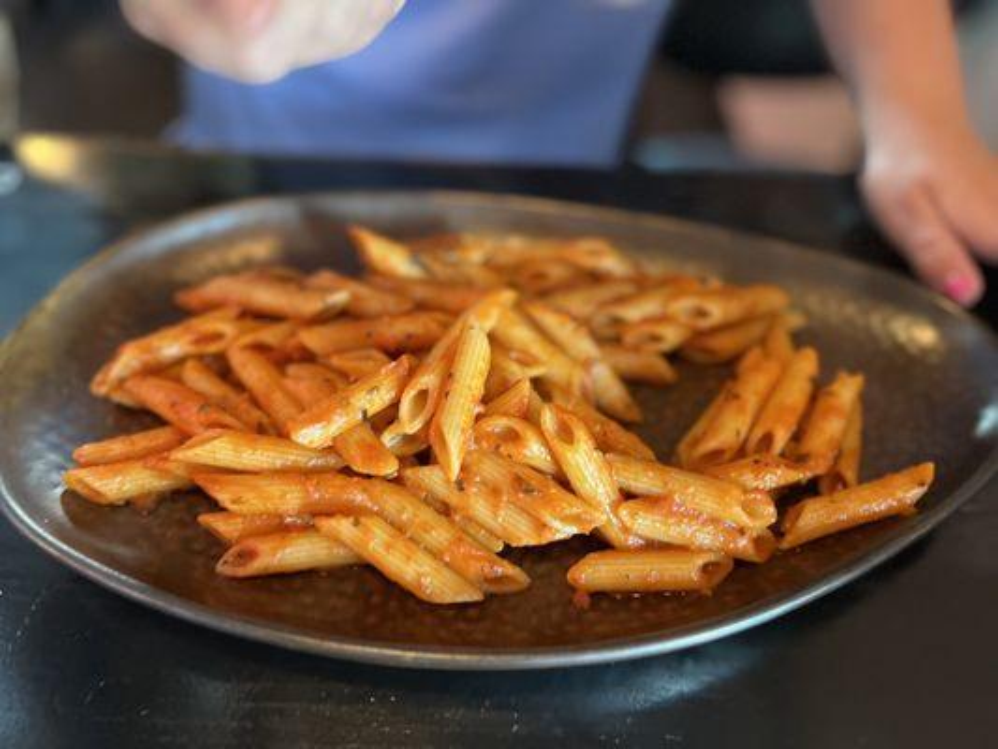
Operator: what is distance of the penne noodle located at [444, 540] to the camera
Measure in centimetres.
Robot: The penne noodle located at [444, 540] sits about 43 centimetres away.
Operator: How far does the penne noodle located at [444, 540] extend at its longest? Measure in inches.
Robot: Probably 2 inches.
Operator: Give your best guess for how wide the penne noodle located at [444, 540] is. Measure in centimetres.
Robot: Around 1 centimetre, I'd say.
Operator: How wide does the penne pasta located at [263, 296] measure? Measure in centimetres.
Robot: 1 centimetre, roughly.
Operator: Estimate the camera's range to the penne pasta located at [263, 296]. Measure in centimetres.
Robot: 51 centimetres, roughly.
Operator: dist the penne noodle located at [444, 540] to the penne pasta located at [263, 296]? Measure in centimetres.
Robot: It comes to 12 centimetres.
